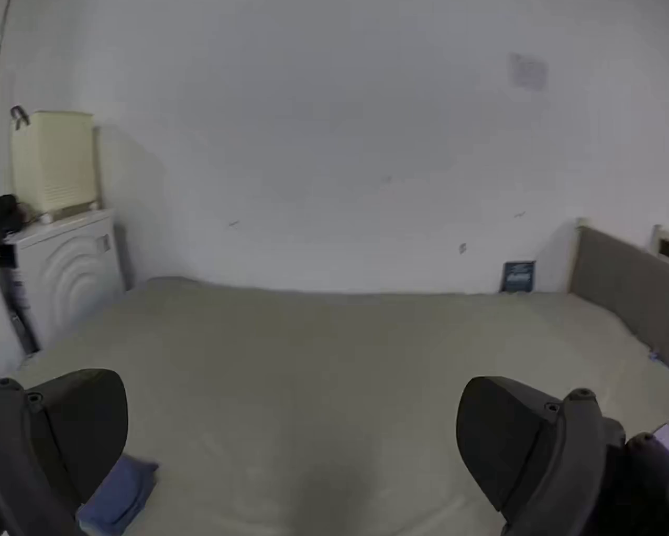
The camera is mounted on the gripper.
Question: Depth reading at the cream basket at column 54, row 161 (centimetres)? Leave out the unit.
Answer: 80.8

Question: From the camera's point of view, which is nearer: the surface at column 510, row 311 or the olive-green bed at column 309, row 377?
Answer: olive-green bed at column 309, row 377

